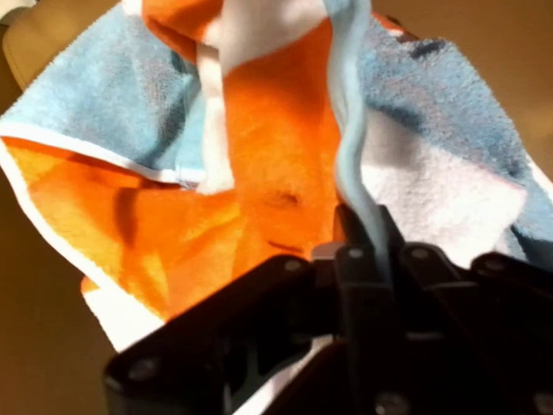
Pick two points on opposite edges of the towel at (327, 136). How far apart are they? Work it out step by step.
Real size: about 28.7 cm
Endpoints: (5, 174), (506, 115)
Size in the image = sqrt((506 - 5)^2 + (174 - 115)^2) = 504 px
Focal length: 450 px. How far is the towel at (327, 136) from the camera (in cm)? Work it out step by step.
Depth = focal length * real size / size in the image = 450 * 28.7 / 504 = 25.6 cm
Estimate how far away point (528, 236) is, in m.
0.29
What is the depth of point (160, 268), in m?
0.25
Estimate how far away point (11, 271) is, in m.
0.28
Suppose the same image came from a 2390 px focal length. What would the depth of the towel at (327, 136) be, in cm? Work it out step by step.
Depth = focal length * real size / size in the image = 2390 * 28.7 / 504 = 136.1 cm
